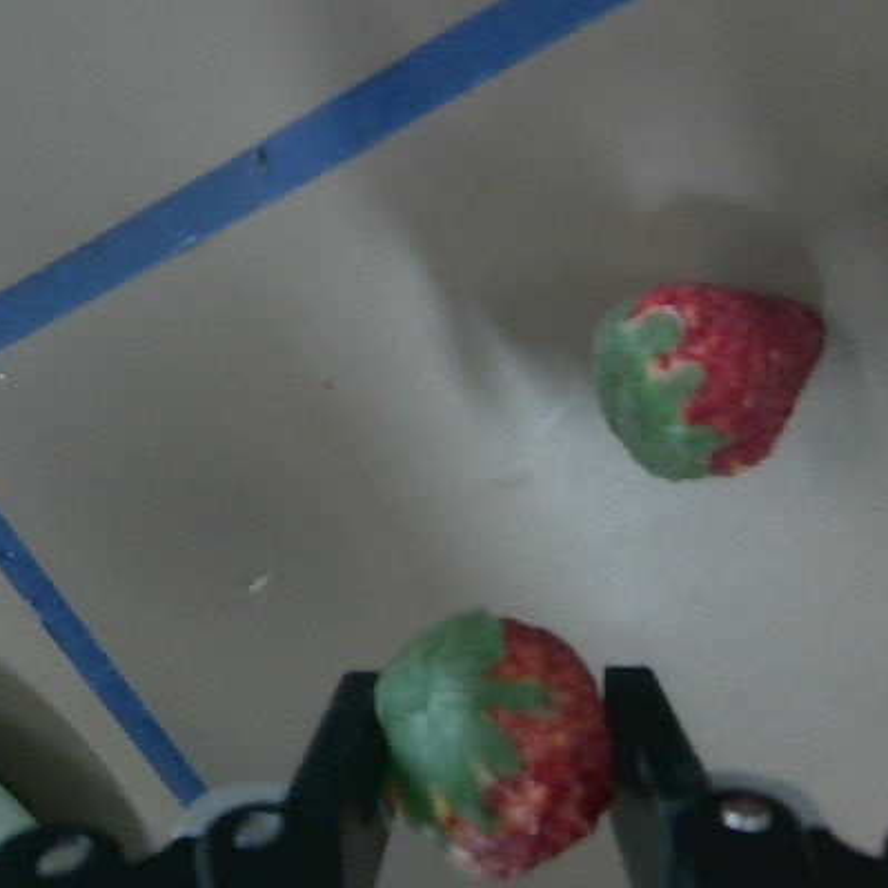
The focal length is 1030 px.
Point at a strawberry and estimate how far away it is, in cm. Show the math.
Position in the image: (490, 711)
Edges: (390, 799), (593, 685)
Span in the image = √((593 - 390)² + (799 - 685)²) = 233 px
True span ≈ 3.0 cm
Depth = focal length · true span / span in the image = 1030 · 3.0 / 233 = 13.3 cm
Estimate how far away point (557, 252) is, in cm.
17.5
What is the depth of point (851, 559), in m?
0.19
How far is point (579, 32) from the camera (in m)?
0.16
